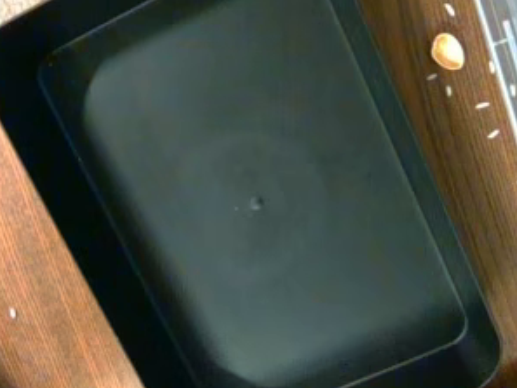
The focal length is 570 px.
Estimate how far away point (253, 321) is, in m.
0.340
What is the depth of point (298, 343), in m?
0.341
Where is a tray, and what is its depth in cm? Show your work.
Location: (197, 105)
Endpoints: (80, 266), (407, 123)
Size in the image = sqrt((407 - 80)**2 + (266 - 123)**2) = 357 px
Real size ~ 19.3 cm
Depth = focal length * real size / size in the image = 570 * 19.3 / 357 = 30.8 cm
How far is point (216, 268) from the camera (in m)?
0.334
